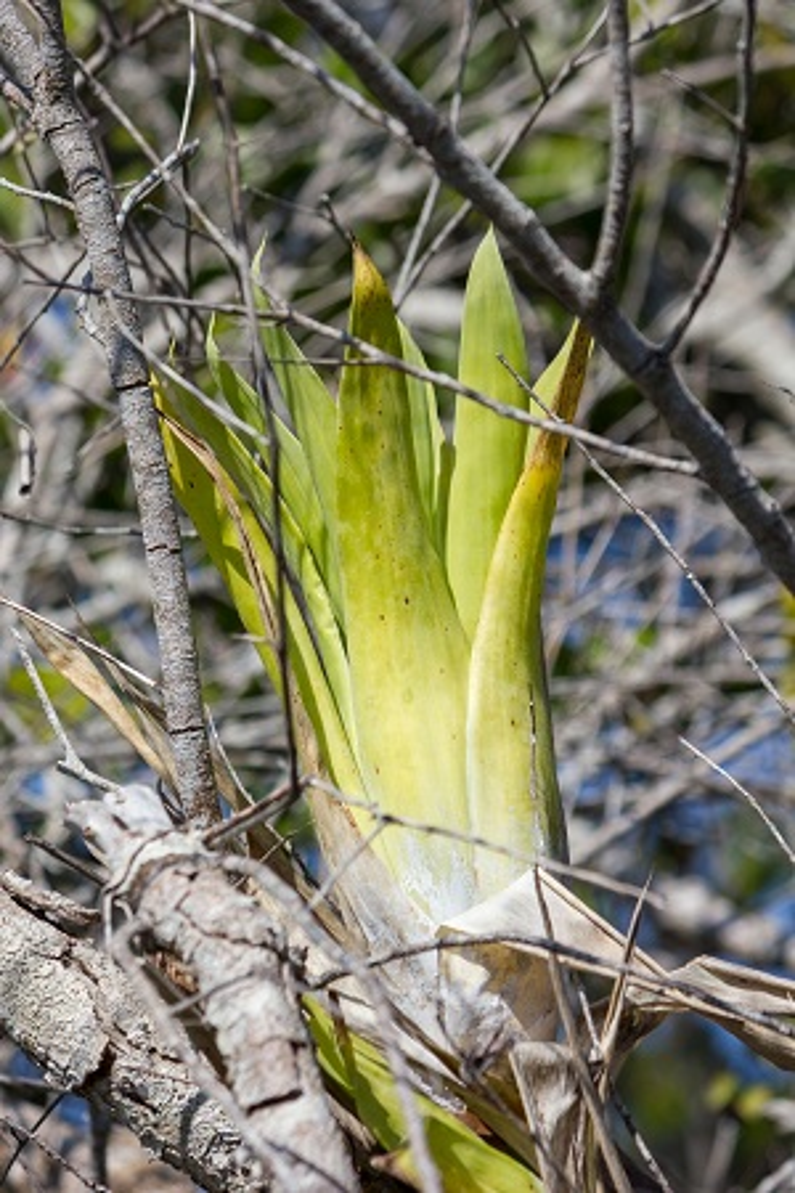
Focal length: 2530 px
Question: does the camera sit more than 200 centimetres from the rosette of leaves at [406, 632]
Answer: No

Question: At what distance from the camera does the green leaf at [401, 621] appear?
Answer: Approximately 110.6 centimetres

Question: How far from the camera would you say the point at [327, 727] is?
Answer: Approximately 110.9 centimetres

